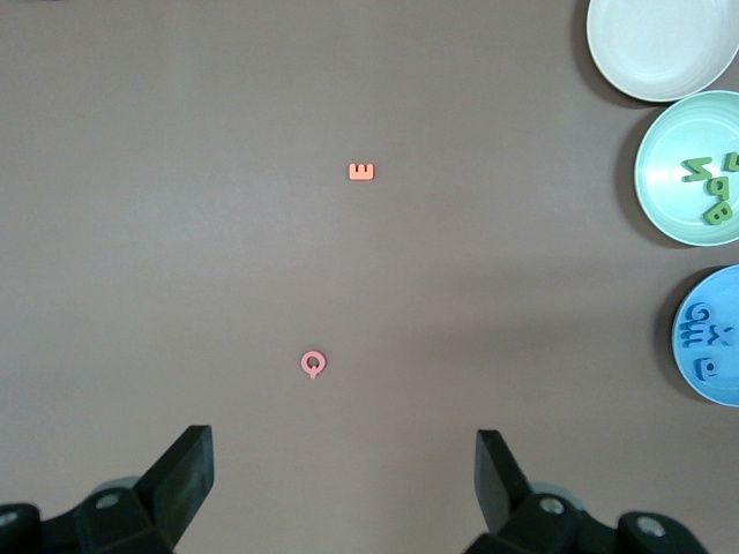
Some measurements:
Q: Would you say the point at column 443, row 74 sits under 100 cm away from the camera?
(A) Yes
(B) No
A: A
Q: From the camera, how far is the point at column 259, row 309?
(A) 91 cm
(B) 131 cm
(C) 63 cm
A: C
Q: In this image, is the point at column 22, row 343 over 110 cm away from the camera?
(A) No
(B) Yes
A: A
Q: Give me the depth of the point at column 612, row 417.
(A) 133 cm
(B) 64 cm
(C) 30 cm
(D) 14 cm
A: B
Q: i need the depth for the point at column 400, row 200
(A) 61 cm
(B) 103 cm
A: A
Q: What is the true 3D distance from the point at column 259, row 309 to the point at column 443, row 74?
(A) 22 cm
(B) 41 cm
(C) 12 cm
(D) 75 cm
A: B
Q: What's the as-the-crow-flies distance from the point at column 524, row 29 to the point at column 22, row 343?
(A) 82 cm
(B) 119 cm
A: A
